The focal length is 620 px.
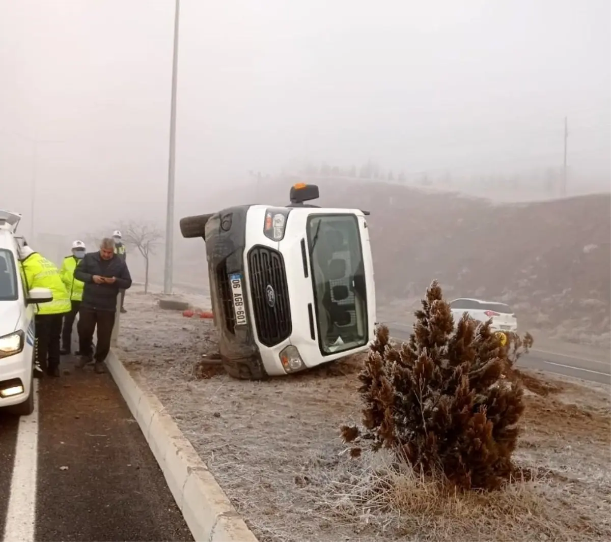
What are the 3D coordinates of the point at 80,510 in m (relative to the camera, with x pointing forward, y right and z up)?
(3.83, -1.38, -1.47)

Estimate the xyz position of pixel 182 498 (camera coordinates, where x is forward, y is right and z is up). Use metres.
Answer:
(3.91, -0.77, -1.43)

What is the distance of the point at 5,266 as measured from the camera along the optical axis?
641 centimetres

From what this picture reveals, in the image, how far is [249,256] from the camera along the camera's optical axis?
23.6ft

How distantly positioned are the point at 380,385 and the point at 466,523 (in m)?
0.94

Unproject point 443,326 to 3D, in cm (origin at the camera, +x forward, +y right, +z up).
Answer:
(381, 85, -34)

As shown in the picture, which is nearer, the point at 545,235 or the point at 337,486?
the point at 337,486

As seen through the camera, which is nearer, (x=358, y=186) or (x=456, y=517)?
(x=456, y=517)

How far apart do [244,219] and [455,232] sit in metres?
44.2

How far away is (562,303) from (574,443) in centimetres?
2691

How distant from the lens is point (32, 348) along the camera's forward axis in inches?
236

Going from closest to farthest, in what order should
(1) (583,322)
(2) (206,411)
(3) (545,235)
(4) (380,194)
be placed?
1. (2) (206,411)
2. (1) (583,322)
3. (3) (545,235)
4. (4) (380,194)

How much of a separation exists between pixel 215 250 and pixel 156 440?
9.81 ft

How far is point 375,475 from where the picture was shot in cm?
377

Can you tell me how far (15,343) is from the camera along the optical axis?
5375 mm

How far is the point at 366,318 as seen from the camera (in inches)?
299

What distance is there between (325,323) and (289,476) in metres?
3.30

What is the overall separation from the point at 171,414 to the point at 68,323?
4.22m

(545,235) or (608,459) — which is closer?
(608,459)

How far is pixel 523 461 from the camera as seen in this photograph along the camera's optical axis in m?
4.30

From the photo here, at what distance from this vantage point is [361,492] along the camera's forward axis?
12.0 feet

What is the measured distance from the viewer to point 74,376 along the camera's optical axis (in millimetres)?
7746

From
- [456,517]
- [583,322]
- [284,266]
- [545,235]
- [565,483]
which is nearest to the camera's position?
[456,517]
